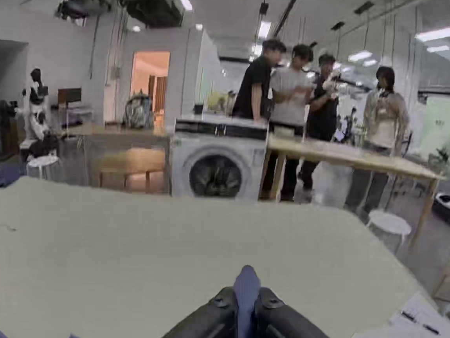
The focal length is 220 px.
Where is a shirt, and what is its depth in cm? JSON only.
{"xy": [259, 72], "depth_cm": 188.6}
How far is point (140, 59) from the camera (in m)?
5.244
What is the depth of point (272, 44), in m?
1.799
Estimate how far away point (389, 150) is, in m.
2.084
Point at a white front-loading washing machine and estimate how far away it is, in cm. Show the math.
Pixel: (217, 153)
Edges: (170, 154), (263, 159)
Span in the image = √((263 - 170)² + (159 - 154)²) = 93 px
Actual span ≈ 58.8 cm
Distance from the camera = focal length × actual span / span in the image = 220 × 58.8 / 93 = 139.1 cm
